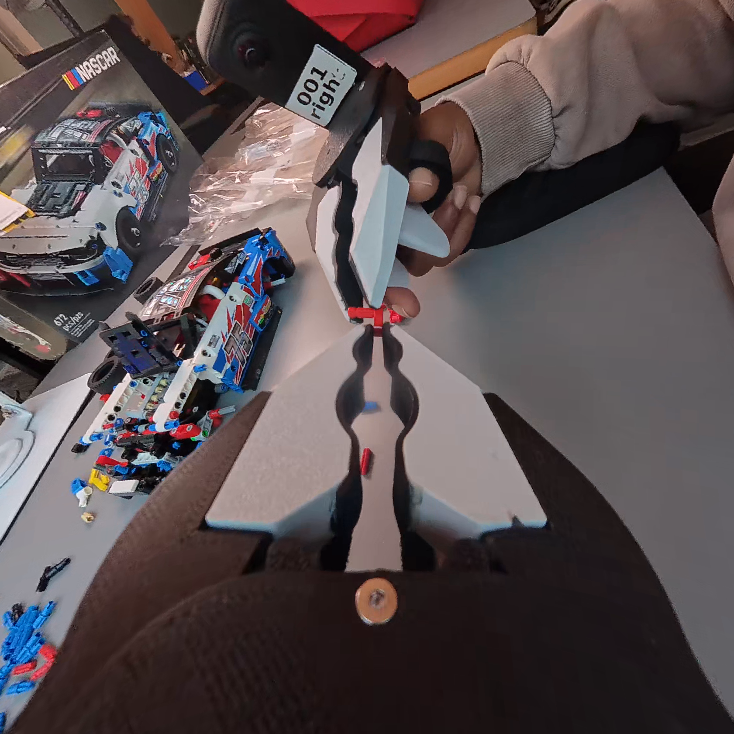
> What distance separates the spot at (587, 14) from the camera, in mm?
216 mm
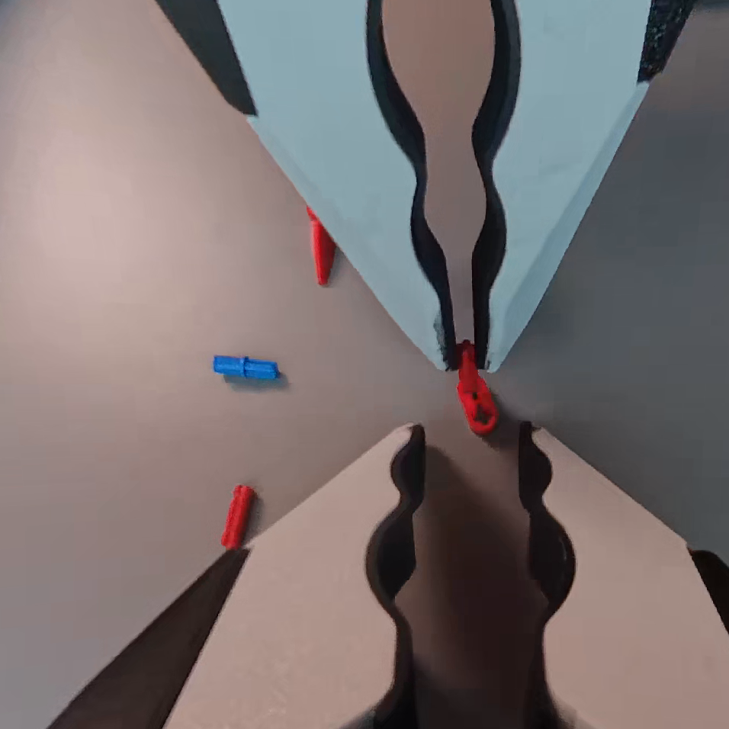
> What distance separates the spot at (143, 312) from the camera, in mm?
186 mm
